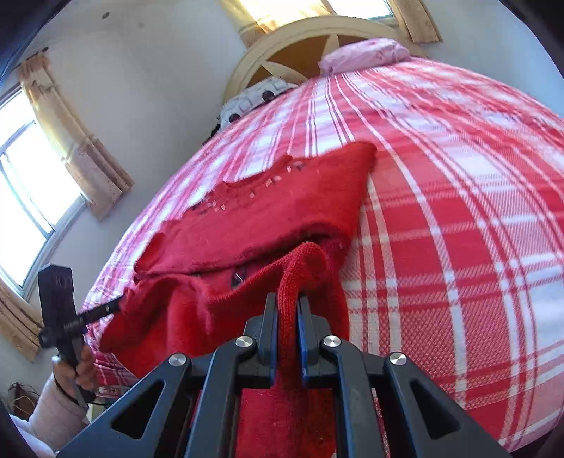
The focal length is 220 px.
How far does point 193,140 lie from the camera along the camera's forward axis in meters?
2.00

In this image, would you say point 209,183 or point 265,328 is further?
point 209,183

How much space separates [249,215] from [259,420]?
19.8cm

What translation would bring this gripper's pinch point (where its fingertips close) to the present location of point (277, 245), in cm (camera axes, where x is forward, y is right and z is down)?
(3.9, -0.6, -3.4)

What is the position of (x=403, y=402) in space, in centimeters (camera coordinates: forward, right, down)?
(4.4, 3.5, 4.8)

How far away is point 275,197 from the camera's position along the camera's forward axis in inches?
9.15

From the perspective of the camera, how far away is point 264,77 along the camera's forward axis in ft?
4.65

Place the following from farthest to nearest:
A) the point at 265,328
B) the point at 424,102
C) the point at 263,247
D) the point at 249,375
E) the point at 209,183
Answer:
the point at 209,183, the point at 424,102, the point at 263,247, the point at 265,328, the point at 249,375

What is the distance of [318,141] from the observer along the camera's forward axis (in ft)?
1.23

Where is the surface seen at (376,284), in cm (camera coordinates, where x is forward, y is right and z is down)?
(13.6, 6.3, 2.9)

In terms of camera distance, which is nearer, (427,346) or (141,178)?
(427,346)

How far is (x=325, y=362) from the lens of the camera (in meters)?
0.07

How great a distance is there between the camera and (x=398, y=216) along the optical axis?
0.16m

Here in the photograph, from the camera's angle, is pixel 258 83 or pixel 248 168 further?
pixel 258 83

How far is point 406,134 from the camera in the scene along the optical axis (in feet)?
0.81

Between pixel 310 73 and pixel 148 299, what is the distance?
1.83 meters

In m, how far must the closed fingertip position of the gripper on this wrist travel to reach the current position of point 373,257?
0.07

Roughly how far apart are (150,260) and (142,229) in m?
0.37

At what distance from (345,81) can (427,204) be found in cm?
93.8

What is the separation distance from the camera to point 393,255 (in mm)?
141

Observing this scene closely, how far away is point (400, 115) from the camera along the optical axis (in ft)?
0.99

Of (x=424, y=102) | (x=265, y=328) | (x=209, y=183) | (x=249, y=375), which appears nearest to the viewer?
(x=249, y=375)

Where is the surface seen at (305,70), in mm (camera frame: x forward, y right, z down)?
(1310, 169, -1361)

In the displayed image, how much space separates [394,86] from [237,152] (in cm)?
51.3

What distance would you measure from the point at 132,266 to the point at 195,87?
1978 millimetres

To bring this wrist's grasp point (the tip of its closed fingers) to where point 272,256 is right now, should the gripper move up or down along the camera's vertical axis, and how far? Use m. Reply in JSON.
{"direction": "up", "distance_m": 0.025}

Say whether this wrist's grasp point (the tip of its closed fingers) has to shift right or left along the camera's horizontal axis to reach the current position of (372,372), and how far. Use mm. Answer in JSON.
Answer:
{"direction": "right", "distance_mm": 31}
